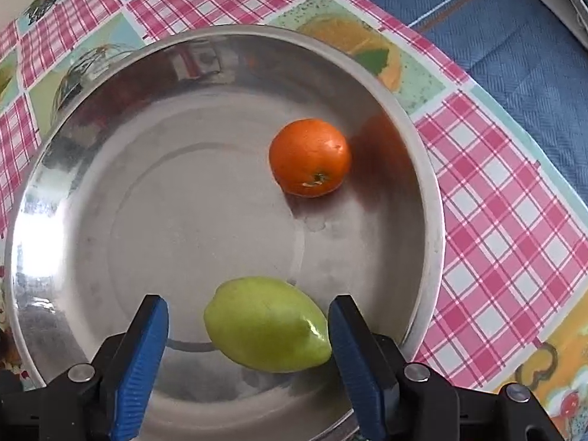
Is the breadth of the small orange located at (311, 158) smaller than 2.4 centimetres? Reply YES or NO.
NO
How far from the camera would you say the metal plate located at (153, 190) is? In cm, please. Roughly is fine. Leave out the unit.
21
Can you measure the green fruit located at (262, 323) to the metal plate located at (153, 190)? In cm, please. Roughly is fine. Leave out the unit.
11
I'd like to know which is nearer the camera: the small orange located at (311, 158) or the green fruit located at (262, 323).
green fruit
